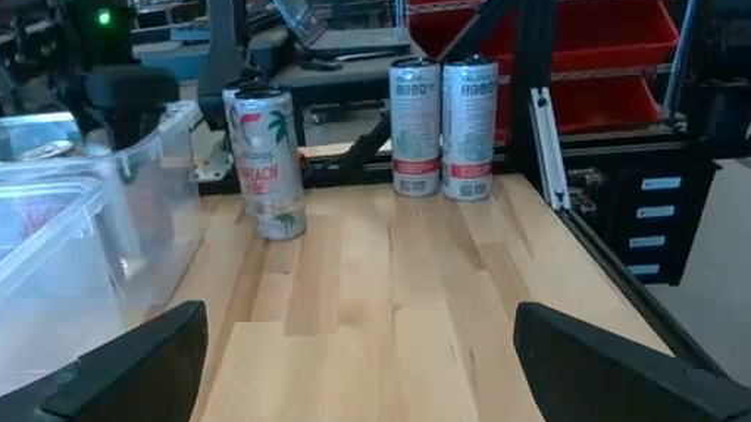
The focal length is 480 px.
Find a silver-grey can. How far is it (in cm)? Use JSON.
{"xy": [265, 146], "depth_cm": 47.3}
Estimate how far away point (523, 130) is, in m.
0.582
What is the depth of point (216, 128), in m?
0.618
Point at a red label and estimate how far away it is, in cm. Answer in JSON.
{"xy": [409, 168], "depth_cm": 56.4}
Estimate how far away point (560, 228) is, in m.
0.483
